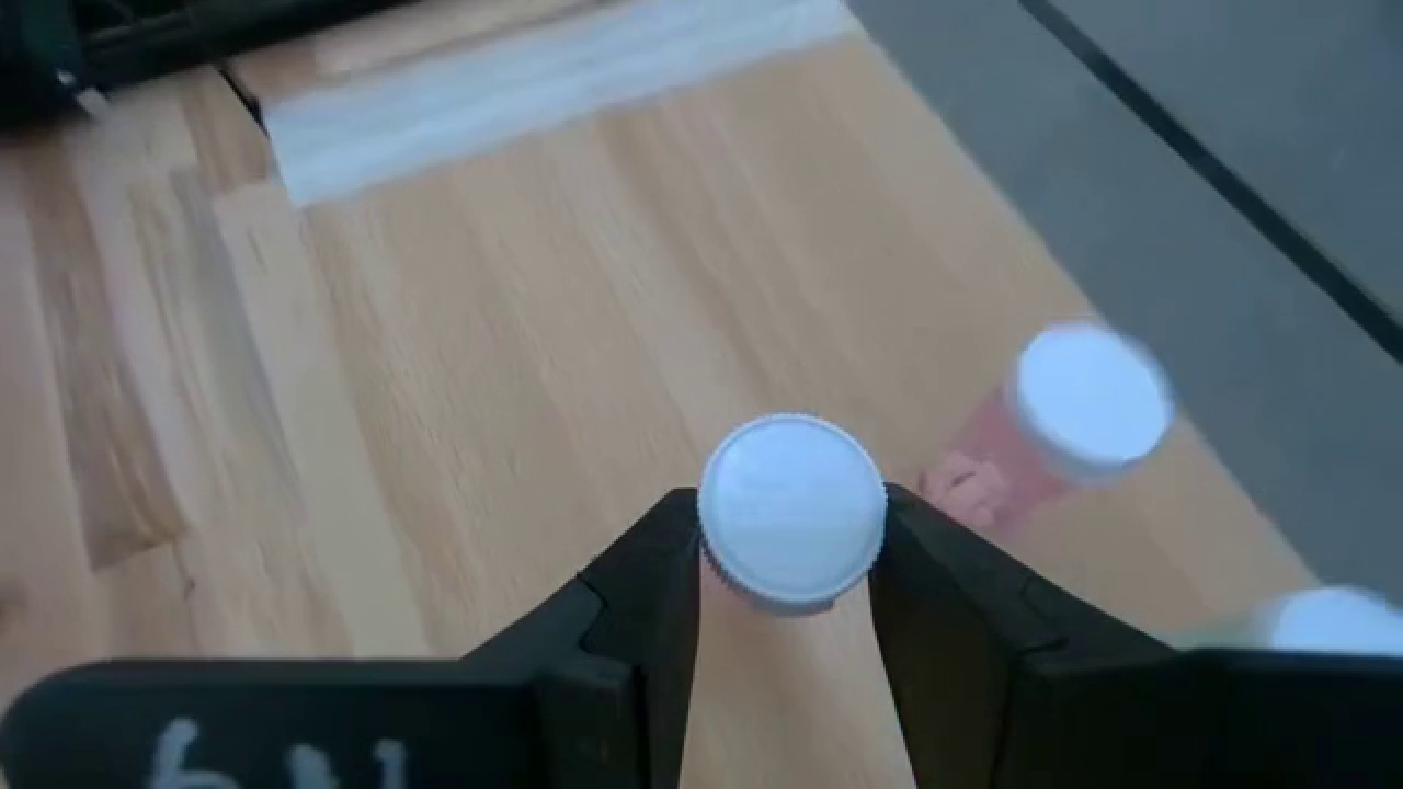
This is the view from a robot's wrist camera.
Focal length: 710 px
Q1. Were the pink bottle seen at (1081, 410) and the white-capped bottle seen at (792, 509) swapped, would the camera then see the white-capped bottle seen at (792, 509) to the right or left of the pink bottle seen at (1081, 410)?
a. right
b. left
A1. a

Q2. Sweeping your gaze from the left side of the picture, which of the white-capped bottle seen at (792, 509) or the pink bottle seen at (1081, 410) would you notice later?
a. the pink bottle
b. the white-capped bottle
A2. a

